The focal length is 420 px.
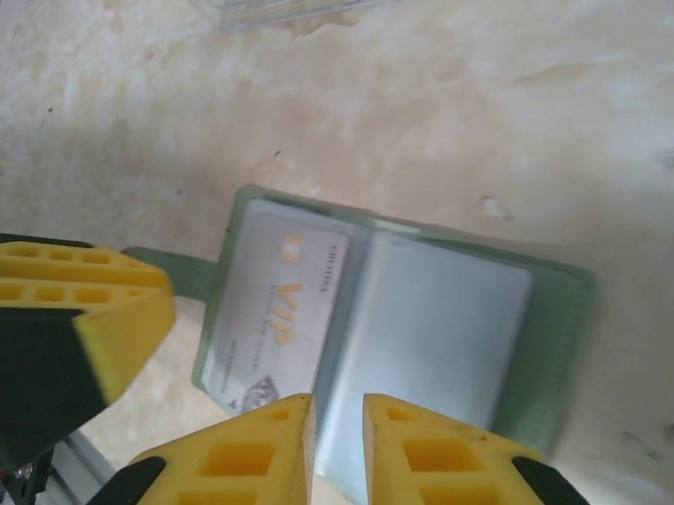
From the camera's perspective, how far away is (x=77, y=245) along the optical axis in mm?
169

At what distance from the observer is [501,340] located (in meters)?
0.126

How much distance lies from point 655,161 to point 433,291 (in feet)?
0.241

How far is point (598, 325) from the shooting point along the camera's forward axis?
4.69 inches

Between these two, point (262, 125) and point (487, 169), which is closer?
point (487, 169)

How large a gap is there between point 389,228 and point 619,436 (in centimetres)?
9.6

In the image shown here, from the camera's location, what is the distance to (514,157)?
0.137m

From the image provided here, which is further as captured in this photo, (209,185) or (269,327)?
(209,185)

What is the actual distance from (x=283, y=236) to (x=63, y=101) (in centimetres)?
29.7

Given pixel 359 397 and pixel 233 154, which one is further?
pixel 233 154

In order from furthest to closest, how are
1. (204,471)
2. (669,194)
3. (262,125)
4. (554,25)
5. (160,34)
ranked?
1. (160,34)
2. (262,125)
3. (554,25)
4. (669,194)
5. (204,471)

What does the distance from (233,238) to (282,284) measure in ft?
0.154

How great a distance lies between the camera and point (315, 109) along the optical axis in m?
0.189

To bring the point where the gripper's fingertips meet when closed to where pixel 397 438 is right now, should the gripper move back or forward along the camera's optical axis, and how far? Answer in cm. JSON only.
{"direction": "back", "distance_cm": 2.4}

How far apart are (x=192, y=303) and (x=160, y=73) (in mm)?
155

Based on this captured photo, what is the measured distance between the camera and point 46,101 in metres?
0.371

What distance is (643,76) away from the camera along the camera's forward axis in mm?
119

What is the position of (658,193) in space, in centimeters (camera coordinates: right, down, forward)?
(9.0, -1.8, 11.4)

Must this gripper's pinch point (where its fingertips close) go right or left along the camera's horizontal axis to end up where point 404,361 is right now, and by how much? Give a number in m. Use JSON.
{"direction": "right", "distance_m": 0.023}

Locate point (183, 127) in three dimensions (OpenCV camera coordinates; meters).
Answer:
(-0.092, -0.077, 0.246)

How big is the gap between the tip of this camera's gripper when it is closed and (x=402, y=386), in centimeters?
5.5

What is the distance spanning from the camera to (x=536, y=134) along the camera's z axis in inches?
5.28

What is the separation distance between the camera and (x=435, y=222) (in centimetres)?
15.1

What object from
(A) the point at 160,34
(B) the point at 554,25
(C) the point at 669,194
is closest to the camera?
(C) the point at 669,194

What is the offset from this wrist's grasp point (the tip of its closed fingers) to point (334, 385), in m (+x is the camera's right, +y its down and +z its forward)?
(-0.002, 0.014, 0.067)

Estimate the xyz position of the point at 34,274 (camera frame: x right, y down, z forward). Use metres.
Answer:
(-0.107, 0.006, 0.145)

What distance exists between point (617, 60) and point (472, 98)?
0.044 m
